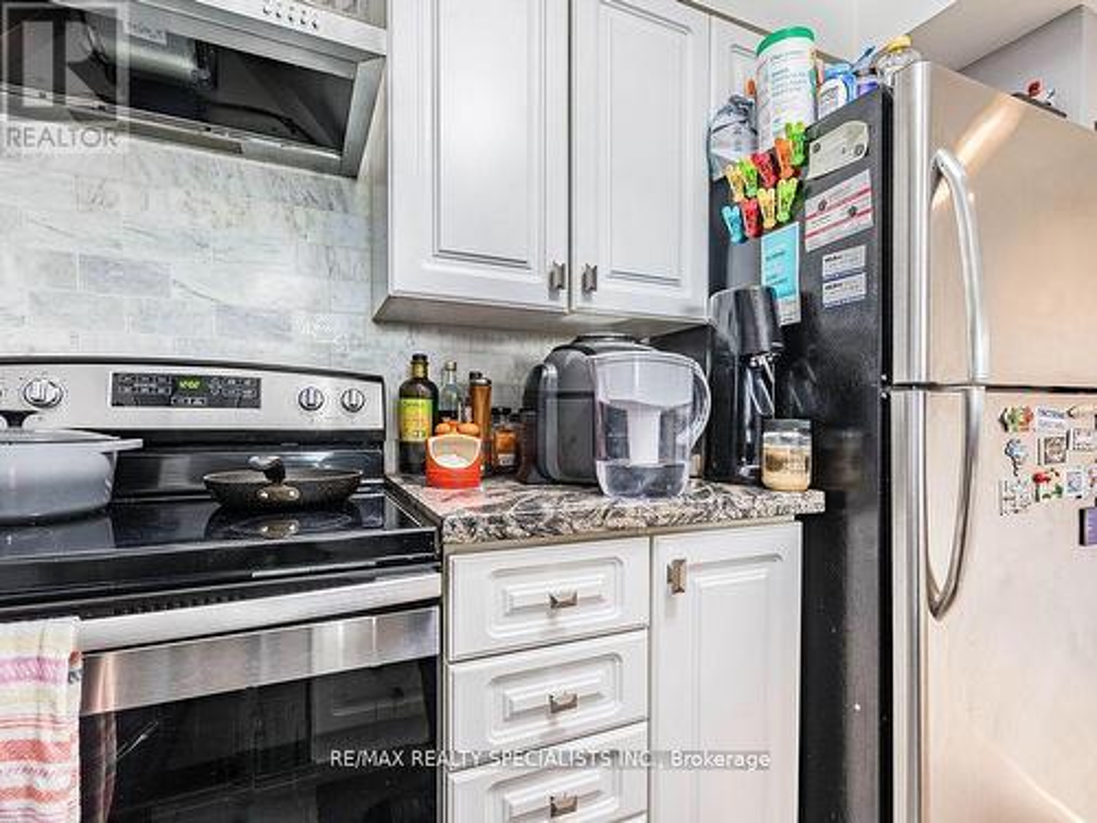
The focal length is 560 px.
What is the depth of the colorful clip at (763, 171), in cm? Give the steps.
Edge pixels: (760, 152), (772, 188)
Physical size ~ 8.5 cm
Apparent size = sqrt((772 - 760)**2 + (188 - 152)**2) = 38 px
Distance from the camera = focal length * physical size / apparent size = 560 * 8.5 / 38 = 125.3 cm
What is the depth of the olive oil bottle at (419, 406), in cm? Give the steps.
Edge pixels: (420, 353), (413, 473)
Physical size ~ 29.6 cm
Apparent size = sqrt((420 - 413)**2 + (473 - 353)**2) = 120 px
Distance from the camera = focal length * physical size / apparent size = 560 * 29.6 / 120 = 138.1 cm
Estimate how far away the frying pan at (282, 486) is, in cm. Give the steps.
Edge pixels: (202, 481), (361, 481)
Physical size ~ 26.0 cm
Apparent size = 361 - 202 = 159 px
Distance from the camera = focal length * physical size / apparent size = 560 * 26.0 / 159 = 91.6 cm
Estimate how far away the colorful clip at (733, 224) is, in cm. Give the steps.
Edge pixels: (728, 205), (739, 243)
Physical size ~ 9.7 cm
Apparent size = sqrt((739 - 728)**2 + (243 - 205)**2) = 40 px
Distance from the camera = focal length * physical size / apparent size = 560 * 9.7 / 40 = 135.8 cm
